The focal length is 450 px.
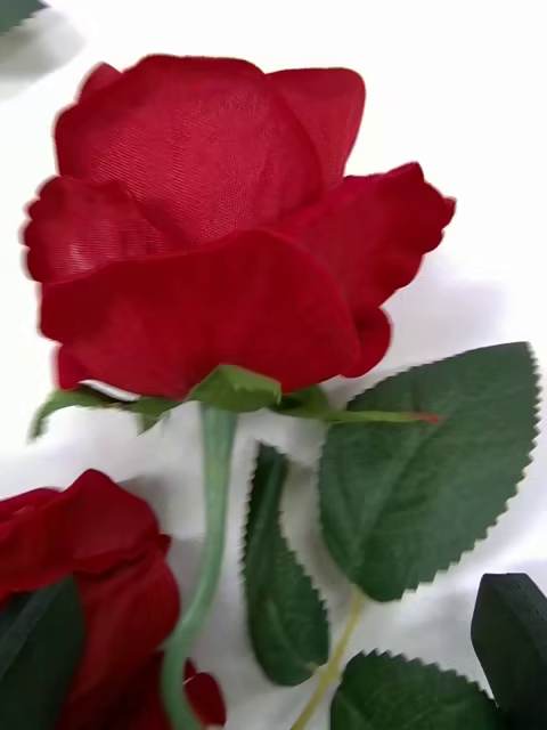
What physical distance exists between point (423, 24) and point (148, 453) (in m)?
0.146

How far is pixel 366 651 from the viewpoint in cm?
11.5

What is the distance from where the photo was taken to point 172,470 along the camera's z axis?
129mm

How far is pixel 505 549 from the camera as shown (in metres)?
0.112

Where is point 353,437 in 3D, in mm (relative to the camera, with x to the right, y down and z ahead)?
(23, 19, 119)

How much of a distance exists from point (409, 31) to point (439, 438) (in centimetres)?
11.5

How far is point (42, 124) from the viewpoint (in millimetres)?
148

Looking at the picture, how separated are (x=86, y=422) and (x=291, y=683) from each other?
0.092 meters

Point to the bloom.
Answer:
[217, 227]

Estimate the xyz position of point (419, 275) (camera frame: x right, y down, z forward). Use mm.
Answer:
(41, -25, 121)

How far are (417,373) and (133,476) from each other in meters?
0.085

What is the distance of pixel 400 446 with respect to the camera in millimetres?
115

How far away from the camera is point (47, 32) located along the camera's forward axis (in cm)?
15.2

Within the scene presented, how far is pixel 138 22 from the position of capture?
0.475ft

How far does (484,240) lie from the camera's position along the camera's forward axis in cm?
11.9
